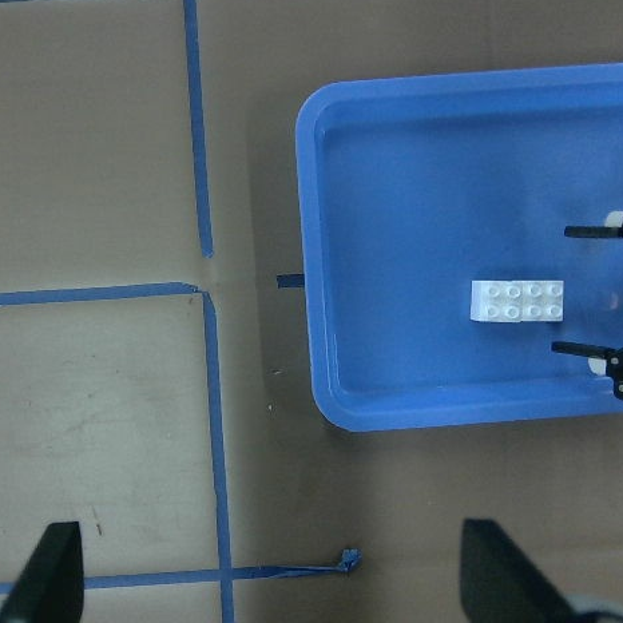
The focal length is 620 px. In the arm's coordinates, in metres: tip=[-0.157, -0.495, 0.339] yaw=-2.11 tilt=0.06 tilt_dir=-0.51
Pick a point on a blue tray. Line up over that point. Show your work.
Blue tray: pixel (447, 181)
Where the gripper would land: (243, 354)
Gap right in the picture ≈ 0.164 m
Gap up in the picture ≈ 0.138 m
Picture right, in the arm's axes = (cos(yaw), sin(yaw)) = (cos(-2.11), sin(-2.11)) = (-0.513, -0.858)
Picture up, in the arm's axes = (-sin(yaw), cos(yaw)) = (0.858, -0.513)
Move = gap right · picture right + gap up · picture up = 0.164 · (-0.513, -0.858) + 0.138 · (0.858, -0.513) = (0.034, -0.212) m
Target = tip + move = (-0.157, -0.495) + (0.034, -0.212) = (-0.123, -0.707) m
Distance to move = √(0.034² + (-0.212)²) = 0.215 m
Lined up already (within 0.02 m)? 0.215 ≥ 0.02, so no
